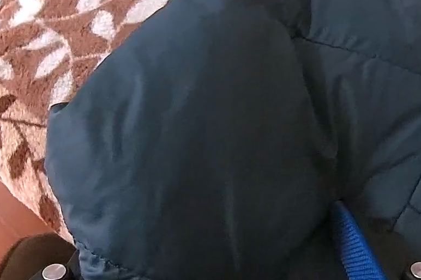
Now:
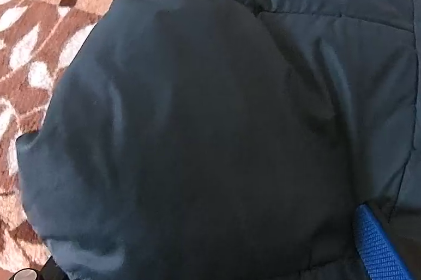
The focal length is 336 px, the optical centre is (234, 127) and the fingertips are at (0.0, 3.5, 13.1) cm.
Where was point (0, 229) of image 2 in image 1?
[24, 156]
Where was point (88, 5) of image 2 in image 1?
out of view
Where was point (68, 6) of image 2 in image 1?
out of view
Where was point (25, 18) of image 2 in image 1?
out of view
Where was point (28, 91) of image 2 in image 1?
[88, 36]
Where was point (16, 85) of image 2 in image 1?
[78, 28]
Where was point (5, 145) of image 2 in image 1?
[52, 81]
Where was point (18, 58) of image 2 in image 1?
[86, 2]
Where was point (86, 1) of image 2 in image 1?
out of view
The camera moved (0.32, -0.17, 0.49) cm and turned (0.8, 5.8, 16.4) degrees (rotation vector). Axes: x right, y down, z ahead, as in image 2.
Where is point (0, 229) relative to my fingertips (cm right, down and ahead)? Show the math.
Same point in image 1: (24, 156)
Lens distortion: too large to triangulate
Depth ≈ 14.1 cm
Right of the camera ≈ -12.5 cm
Down from the camera ≈ 5.4 cm
Offset = (right, down, depth) − fingertips = (-12.5, 5.4, 14.1) − (0.0, 3.5, 13.1) = (-12.5, 1.9, 1.0) cm
Would closing now pinch that exact spot? no
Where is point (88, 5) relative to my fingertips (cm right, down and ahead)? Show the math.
Same point in image 1: out of view, so can't triangulate
Depth ≈ 21.2 cm
Right of the camera ≈ -10.4 cm
Down from the camera ≈ -8.7 cm
Offset = (right, down, depth) − fingertips = (-10.4, -8.7, 21.2) − (0.0, 3.5, 13.1) = (-10.4, -12.2, 8.1) cm
Would closing now pinch that exact spot? no
